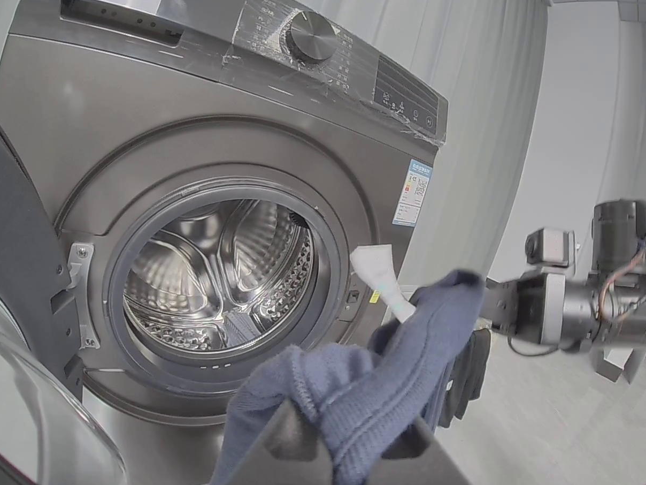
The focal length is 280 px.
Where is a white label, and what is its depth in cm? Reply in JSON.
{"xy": [416, 181], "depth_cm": 46.9}
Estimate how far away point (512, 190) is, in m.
2.12
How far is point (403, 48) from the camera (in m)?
1.09
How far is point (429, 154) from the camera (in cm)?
46.8
